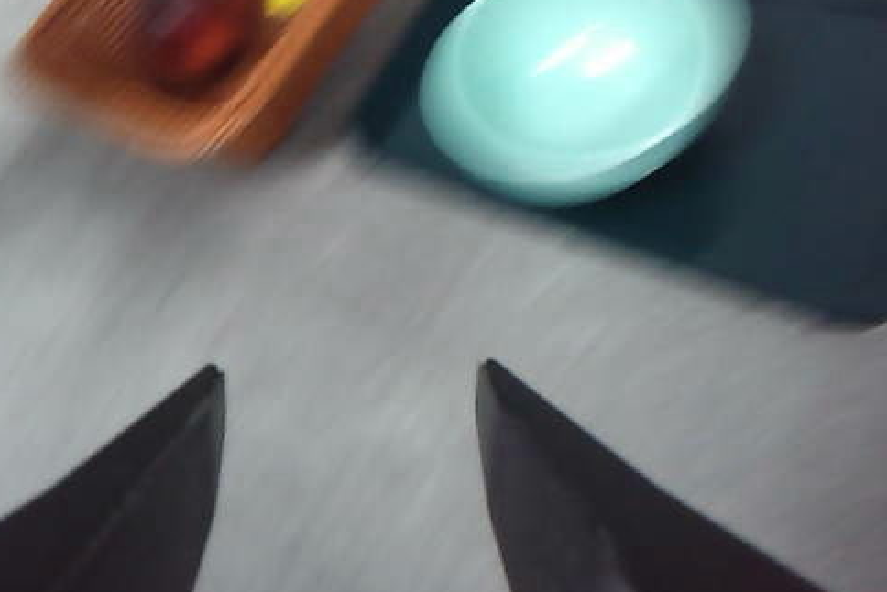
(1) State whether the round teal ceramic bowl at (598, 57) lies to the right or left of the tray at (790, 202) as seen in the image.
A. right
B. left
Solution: B
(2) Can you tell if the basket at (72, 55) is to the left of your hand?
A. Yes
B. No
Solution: A
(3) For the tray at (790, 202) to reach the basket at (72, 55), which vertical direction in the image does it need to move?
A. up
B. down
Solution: A
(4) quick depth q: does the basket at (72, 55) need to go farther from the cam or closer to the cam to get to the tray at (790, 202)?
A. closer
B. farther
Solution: A
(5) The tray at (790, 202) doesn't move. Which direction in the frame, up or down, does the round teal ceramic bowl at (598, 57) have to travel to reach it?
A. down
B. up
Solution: A
